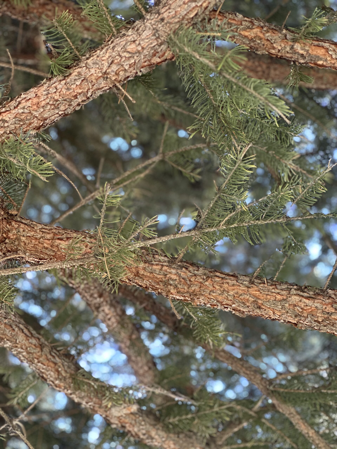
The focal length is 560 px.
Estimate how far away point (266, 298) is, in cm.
90.2
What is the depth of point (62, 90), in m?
0.886
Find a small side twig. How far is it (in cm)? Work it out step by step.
Location: (23, 198)
Edge pixels: (18, 215), (30, 181)
Span in the image = √((30 − 18)² + (215 − 181)²) = 36 px
Actual span ≈ 6.0 cm
Distance from the camera = focal length × actual span / span in the image = 560 × 6.0 / 36 = 93.3 cm
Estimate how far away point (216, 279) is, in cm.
91.8
